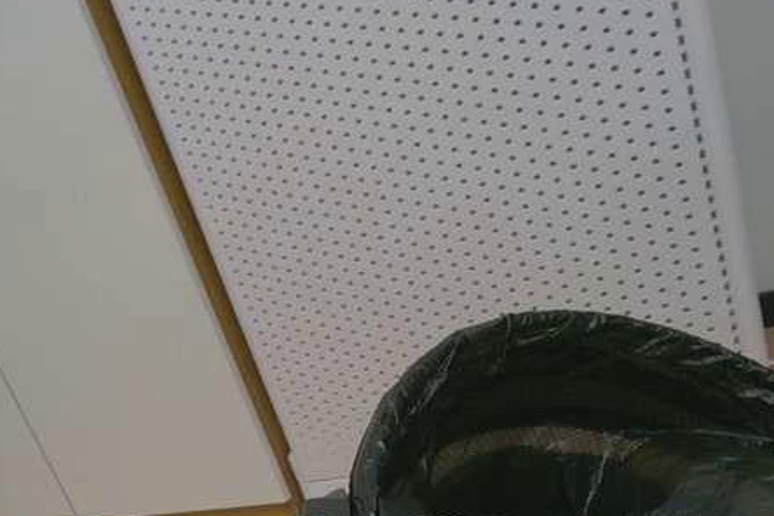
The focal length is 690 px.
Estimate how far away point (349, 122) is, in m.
0.707
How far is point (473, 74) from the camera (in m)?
0.643
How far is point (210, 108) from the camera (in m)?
0.759
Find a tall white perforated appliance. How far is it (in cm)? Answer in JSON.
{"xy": [438, 129], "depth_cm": 67.6}
